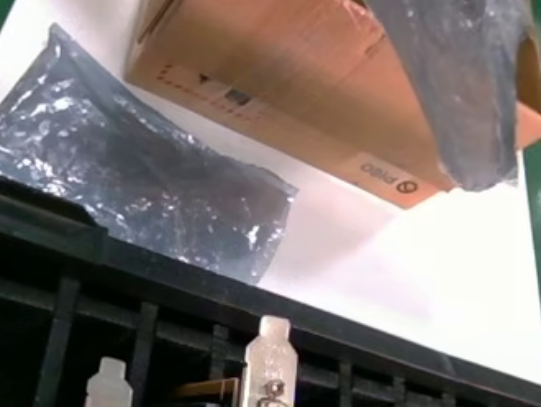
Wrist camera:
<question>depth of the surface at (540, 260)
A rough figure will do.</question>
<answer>approximately 2096mm</answer>
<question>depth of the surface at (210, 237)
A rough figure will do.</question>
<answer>approximately 470mm</answer>
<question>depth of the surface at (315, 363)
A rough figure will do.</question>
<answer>approximately 346mm</answer>
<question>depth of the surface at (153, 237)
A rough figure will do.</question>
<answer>approximately 443mm</answer>
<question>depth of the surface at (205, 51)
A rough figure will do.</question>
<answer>approximately 478mm</answer>
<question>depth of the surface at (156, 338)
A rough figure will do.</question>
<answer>approximately 299mm</answer>
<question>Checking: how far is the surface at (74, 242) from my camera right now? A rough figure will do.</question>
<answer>approximately 268mm</answer>
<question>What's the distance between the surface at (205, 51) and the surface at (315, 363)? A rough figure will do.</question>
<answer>approximately 249mm</answer>
